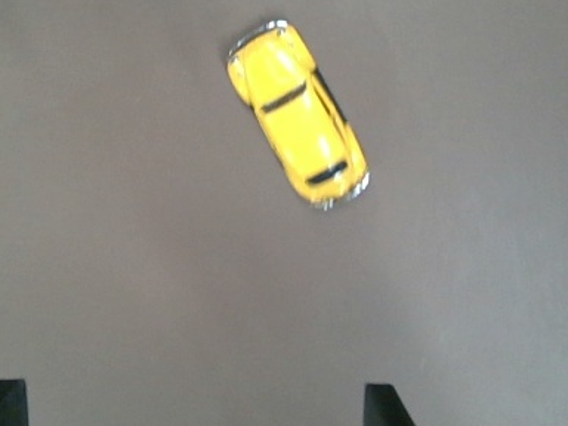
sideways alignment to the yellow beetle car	right 0.033 m
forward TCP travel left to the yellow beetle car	0.173 m
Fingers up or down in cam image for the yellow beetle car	up
